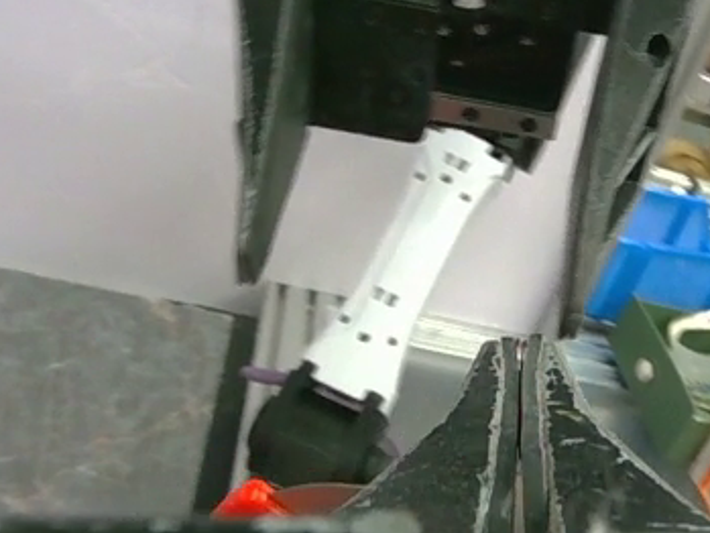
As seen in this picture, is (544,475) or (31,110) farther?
(31,110)

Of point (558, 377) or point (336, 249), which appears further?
point (336, 249)

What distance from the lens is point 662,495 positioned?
79mm

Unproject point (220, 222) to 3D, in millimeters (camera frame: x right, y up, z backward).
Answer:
(-120, 41, -859)

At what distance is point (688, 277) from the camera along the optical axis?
3.159ft

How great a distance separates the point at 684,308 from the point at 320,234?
1.422 ft

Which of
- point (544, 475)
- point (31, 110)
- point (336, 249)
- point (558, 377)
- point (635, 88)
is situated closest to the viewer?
point (544, 475)

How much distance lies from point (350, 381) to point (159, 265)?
379 mm

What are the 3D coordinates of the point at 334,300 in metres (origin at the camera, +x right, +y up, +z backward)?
(-0.016, -0.034, -0.911)

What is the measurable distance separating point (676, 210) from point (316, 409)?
2.300ft

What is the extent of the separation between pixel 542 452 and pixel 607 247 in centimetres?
15.2

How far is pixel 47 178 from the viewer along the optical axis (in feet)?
2.75

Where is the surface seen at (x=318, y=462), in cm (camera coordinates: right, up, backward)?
(-1.9, -11.9, -54.9)

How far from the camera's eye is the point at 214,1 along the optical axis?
0.74 meters

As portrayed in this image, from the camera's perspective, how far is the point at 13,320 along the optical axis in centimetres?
77.8

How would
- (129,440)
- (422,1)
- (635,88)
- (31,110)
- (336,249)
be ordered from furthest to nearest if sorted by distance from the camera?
(336,249), (31,110), (129,440), (422,1), (635,88)

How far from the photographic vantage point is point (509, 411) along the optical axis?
106 mm

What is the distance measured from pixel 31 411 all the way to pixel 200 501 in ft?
0.47

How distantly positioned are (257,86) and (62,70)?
0.59 m

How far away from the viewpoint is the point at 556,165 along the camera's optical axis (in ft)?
2.69

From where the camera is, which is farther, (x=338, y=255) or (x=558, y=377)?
(x=338, y=255)

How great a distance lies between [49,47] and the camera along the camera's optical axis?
772 millimetres

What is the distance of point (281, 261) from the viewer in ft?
2.93
